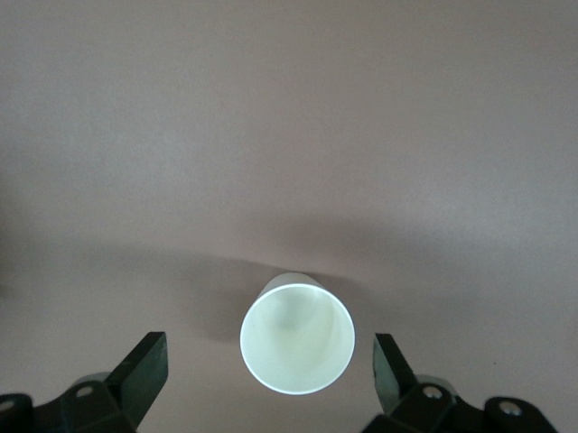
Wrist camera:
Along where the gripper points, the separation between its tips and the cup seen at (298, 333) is 14.7 cm.
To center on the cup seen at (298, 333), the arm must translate right.
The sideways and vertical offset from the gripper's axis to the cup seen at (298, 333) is 1.6 cm right and 5.3 cm down.
